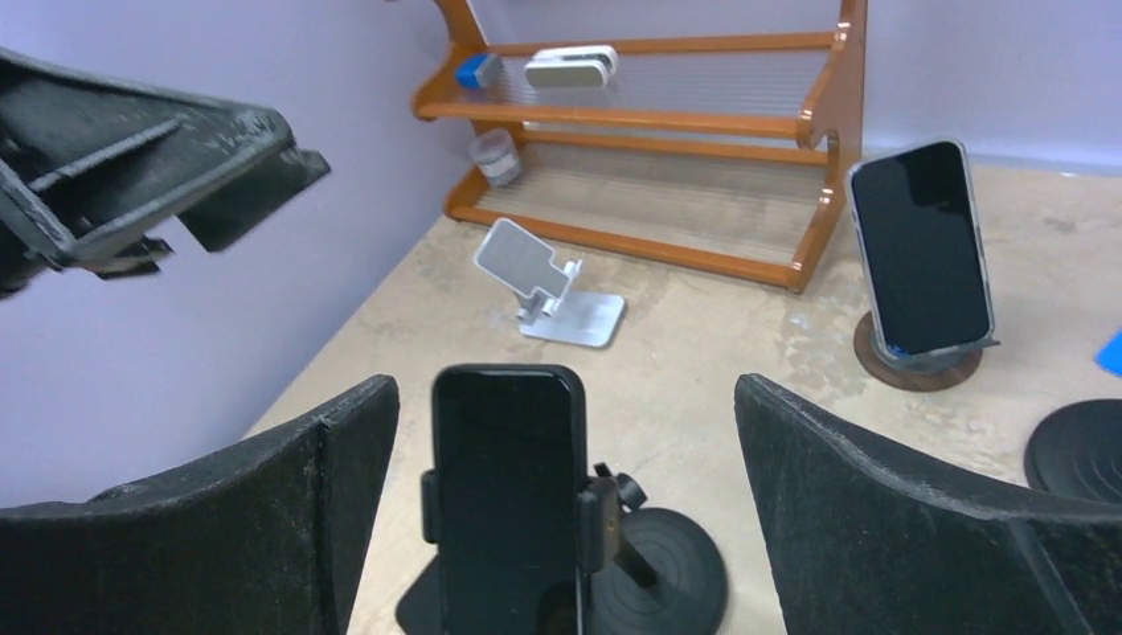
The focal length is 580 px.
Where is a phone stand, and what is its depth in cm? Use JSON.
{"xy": [648, 554], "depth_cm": 43.4}
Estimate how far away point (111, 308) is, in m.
0.578
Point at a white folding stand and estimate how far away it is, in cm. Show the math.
Location: (566, 316)
Edge pixels: (476, 254), (613, 332)
Span in pixels = √((613 − 476)² + (332 − 254)²) = 158 px
Real span ≈ 15.9 cm
Depth = focal length × real span ÷ span in pixels = 580 × 15.9 ÷ 158 = 58.4 cm
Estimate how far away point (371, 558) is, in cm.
53.1
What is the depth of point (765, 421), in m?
0.128
